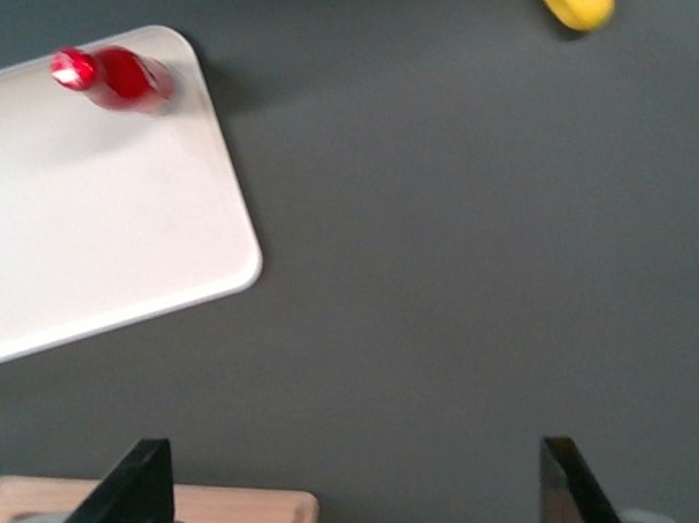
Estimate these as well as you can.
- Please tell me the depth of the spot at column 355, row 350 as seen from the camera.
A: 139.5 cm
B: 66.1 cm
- B
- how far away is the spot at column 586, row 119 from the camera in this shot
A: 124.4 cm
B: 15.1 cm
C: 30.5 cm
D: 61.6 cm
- D
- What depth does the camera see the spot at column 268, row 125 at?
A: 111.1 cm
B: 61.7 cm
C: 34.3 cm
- B
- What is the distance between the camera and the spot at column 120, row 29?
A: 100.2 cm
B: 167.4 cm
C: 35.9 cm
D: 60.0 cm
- D
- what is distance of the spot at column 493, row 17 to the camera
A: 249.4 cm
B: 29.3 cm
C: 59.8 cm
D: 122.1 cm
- C
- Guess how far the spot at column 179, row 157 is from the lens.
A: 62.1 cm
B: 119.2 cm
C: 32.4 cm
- A
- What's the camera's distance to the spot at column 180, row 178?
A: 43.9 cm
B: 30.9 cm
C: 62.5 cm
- C
